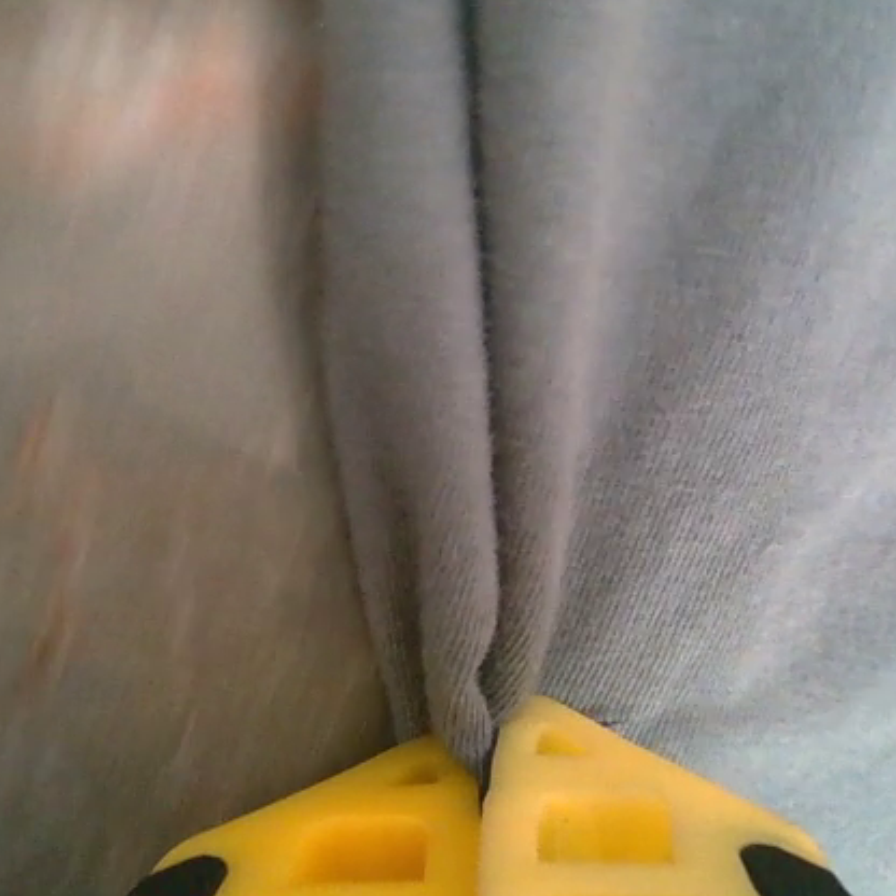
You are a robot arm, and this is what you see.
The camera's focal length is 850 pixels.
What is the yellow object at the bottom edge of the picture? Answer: The gripper's two fingers
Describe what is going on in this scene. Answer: A gripper with two yellow fingers is pinching a piece of soft grey fabric, which bunches into folds running up the picture. To the left is a blurry brownish surface with some reddish-orange streaks.
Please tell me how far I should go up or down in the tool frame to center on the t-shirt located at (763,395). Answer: Up: 1.2 inches.
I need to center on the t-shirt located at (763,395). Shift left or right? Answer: Right.
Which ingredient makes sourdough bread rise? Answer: A sourdough starter (wild yeast)
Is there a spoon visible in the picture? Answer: No
